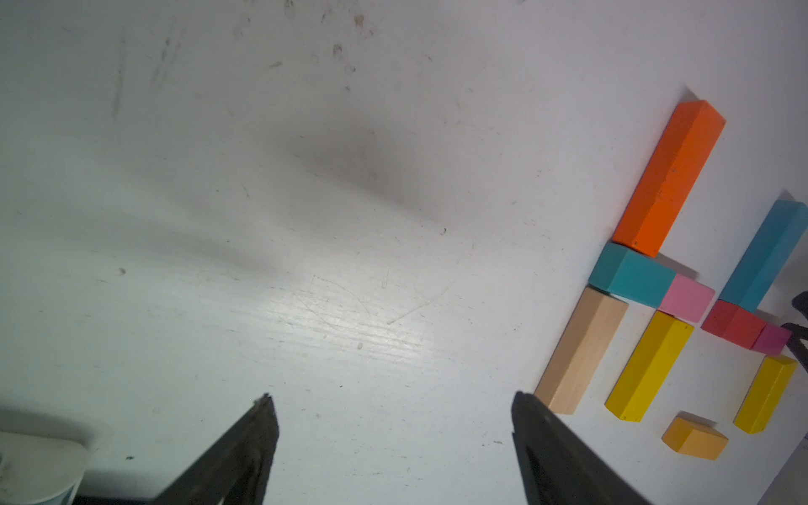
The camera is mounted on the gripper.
- claw alignment to the orange block at (694, 128): 17.4 centimeters to the right; 7.2 centimeters up
- gripper approach offset of the pink block at (686, 302): 11.1 centimeters
- the red block at (730, 323) horizontal side vs hand: Right
- TCP to the orange block at (694, 128) along tool axis: 11.7 centimeters
- the short yellow block at (666, 335) depth along approach from the gripper tips: 10.6 centimeters
- sideways alignment to the short yellow block at (666, 335): 20.8 centimeters to the right
- camera depth of the red block at (730, 323): 24.1 centimeters
